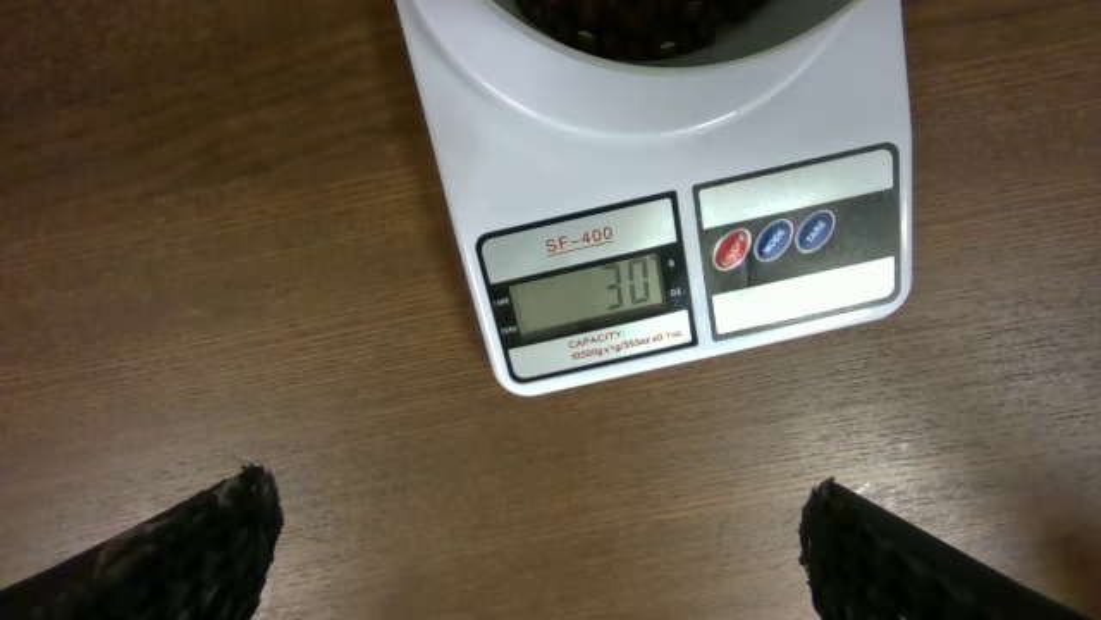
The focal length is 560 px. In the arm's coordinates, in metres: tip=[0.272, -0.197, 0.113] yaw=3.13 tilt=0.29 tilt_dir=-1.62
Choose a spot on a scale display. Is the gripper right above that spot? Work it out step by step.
Scale display: at (613, 290)
Where the gripper would land: (546, 357)
Gap right in the image ≈ 0.023 m
Gap up in the image ≈ 0.025 m
Image right, in the arm's axes = (cos(yaw), sin(yaw)) = (cos(3.13), sin(3.13)) = (-1.000, 0.012)
Image up, in the arm's axes = (-sin(yaw), cos(yaw)) = (-0.012, -1.000)
Move = gap right * image right + gap up * image up = 0.023 * (-1.000, 0.012) + 0.025 * (-0.012, -1.000) = (-0.023, -0.025) m
New position = tip + move = (0.272, -0.197) + (-0.023, -0.025) = (0.249, -0.222) m
Distance to move = sqrt((-0.023)^2 + (-0.025)^2) = 0.034 m
Lined up (within 0.02 m)? 0.034 >= 0.02, so no
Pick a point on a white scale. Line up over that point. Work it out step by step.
White scale: at (678, 197)
Where the gripper would land: (546, 357)
Gap right in the image ≈ 0.042 m
Gap up in the image ≈ 0.056 m
Image right, in the arm's axes = (cos(yaw), sin(yaw)) = (cos(3.13), sin(3.13)) = (-1.000, 0.012)
Image up, in the arm's axes = (-sin(yaw), cos(yaw)) = (-0.012, -1.000)
Move = gap right * image right + gap up * image up = 0.042 * (-1.000, 0.012) + 0.056 * (-0.012, -1.000) = (-0.043, -0.055) m
New position = tip + move = (0.272, -0.197) + (-0.043, -0.055) = (0.229, -0.252) m
Distance to move = sqrt((-0.043)^2 + (-0.055)^2) = 0.070 m
Already lined up (within 0.02 m)? 0.070 >= 0.02, so no
